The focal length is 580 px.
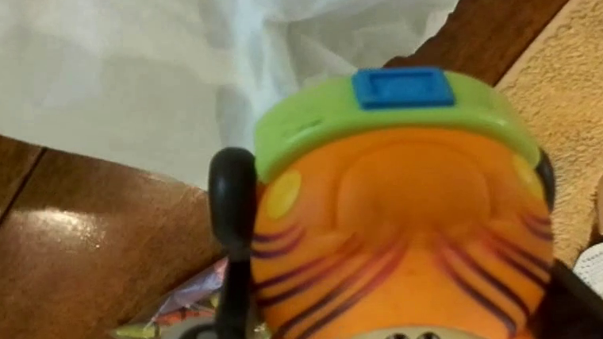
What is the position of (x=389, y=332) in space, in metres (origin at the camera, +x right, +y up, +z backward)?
(0.019, -0.036, -0.126)

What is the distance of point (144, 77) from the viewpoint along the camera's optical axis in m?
0.22

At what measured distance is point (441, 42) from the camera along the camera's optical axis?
25.1cm

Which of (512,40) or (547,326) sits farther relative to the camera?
(512,40)

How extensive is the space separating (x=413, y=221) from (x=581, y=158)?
189mm

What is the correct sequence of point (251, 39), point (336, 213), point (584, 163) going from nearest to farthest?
point (336, 213) → point (251, 39) → point (584, 163)

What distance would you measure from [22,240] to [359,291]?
7.28 inches

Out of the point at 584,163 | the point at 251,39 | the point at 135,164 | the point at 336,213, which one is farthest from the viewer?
the point at 584,163

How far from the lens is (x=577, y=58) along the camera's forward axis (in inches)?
10.22

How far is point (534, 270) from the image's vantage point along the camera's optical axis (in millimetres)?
132

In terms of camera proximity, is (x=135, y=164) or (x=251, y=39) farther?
(x=135, y=164)

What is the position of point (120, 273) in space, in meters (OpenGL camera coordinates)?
(-0.085, -0.049, -0.270)

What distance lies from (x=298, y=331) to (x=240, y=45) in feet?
0.40

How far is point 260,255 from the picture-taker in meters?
0.14

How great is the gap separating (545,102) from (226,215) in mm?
180

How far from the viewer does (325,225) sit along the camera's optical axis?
0.418ft

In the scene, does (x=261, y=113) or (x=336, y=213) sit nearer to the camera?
(x=336, y=213)

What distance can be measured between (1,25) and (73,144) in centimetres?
5.0

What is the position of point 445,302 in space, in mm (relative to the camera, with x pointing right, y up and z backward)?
(31, -28, -124)

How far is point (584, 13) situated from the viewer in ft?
0.83

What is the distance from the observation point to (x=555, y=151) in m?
0.28

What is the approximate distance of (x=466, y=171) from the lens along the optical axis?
0.13 meters

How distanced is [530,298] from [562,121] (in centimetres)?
16.8
